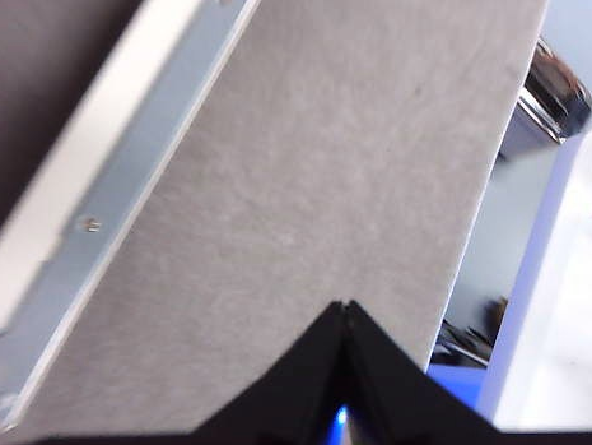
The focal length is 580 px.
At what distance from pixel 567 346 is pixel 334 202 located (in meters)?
0.191

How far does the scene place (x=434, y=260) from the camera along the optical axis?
35.0 centimetres

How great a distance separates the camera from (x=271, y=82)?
0.322 meters

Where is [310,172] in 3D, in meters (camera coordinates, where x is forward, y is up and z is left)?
(0.327, 0.028, -0.008)

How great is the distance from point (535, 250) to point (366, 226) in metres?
0.136

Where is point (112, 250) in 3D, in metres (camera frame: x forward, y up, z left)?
(0.246, -0.011, 0.075)

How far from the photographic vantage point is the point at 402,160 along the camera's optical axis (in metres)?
0.348

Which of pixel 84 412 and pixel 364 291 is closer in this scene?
pixel 84 412

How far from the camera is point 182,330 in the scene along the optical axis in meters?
0.299

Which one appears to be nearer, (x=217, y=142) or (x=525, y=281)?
(x=217, y=142)

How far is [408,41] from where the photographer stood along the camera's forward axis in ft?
1.160

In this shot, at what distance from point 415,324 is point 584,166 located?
0.178 m

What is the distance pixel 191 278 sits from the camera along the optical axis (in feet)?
0.992

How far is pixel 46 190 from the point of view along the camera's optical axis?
9.52 inches

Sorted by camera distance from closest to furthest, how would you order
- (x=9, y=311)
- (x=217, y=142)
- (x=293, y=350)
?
(x=293, y=350) < (x=9, y=311) < (x=217, y=142)

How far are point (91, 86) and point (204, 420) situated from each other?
0.572ft

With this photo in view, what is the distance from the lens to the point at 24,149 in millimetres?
278

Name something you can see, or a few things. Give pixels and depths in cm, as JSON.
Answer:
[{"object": "oven door", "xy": [119, 151], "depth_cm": 25.0}]
